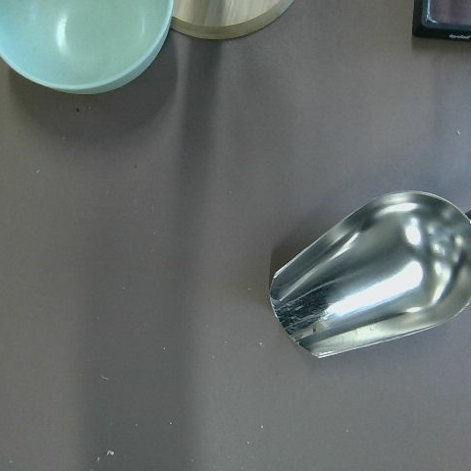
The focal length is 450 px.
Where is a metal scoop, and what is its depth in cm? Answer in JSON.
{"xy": [378, 273], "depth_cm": 32.9}
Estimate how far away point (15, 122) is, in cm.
36.5
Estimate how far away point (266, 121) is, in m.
0.359
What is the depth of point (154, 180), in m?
0.359
